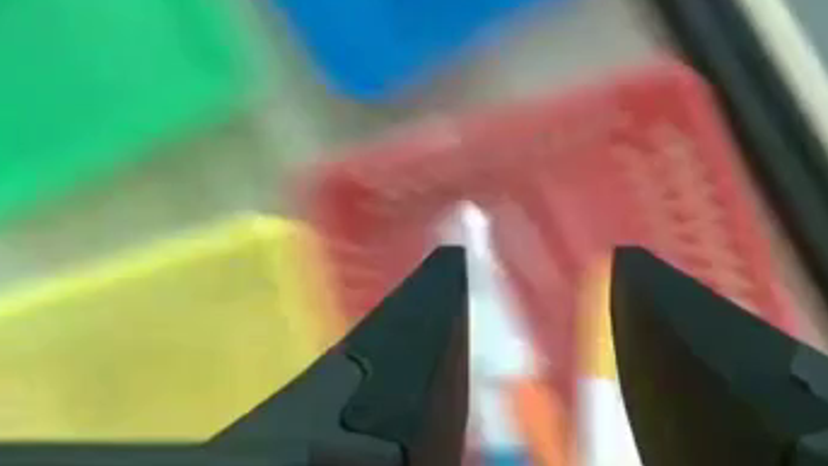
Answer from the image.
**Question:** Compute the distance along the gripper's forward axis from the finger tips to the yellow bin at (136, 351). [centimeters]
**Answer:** 10.4cm

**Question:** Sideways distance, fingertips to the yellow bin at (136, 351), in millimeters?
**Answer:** left 110mm

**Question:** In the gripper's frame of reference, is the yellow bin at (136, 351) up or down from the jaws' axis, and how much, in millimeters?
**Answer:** down 88mm

